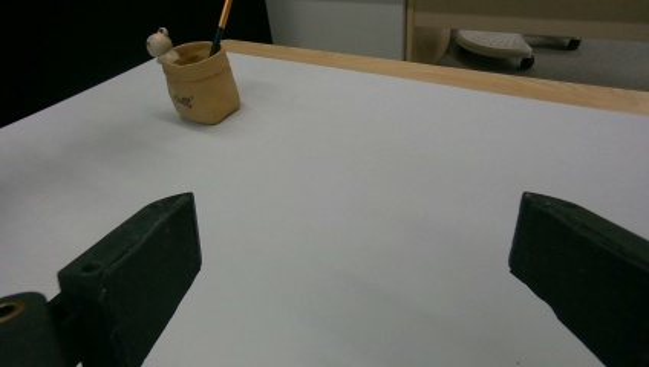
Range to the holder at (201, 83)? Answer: 14.5 inches.
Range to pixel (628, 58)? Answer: 63.4 inches.
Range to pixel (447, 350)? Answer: 7.1 inches.
